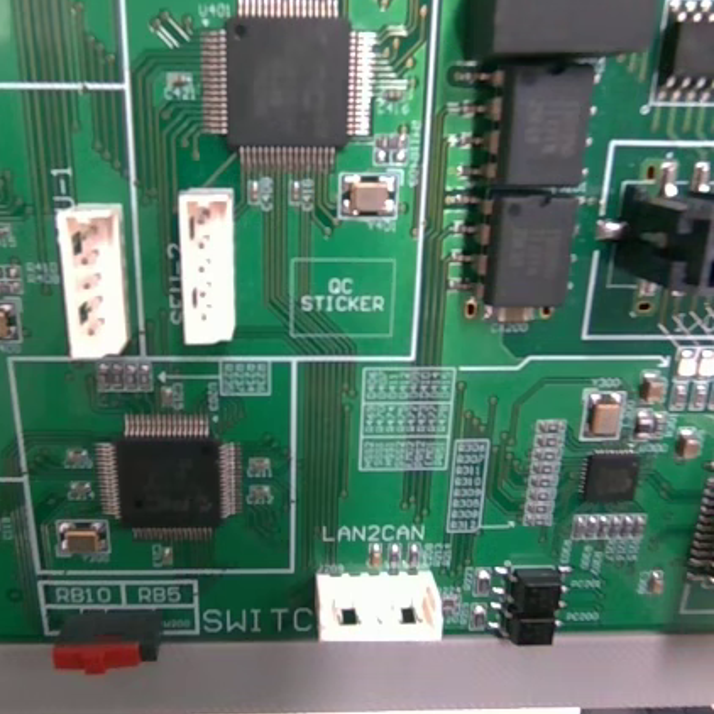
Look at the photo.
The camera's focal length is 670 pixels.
How long does the white connector at (381, 609) measure from end to end, in cm?
1.2 cm.
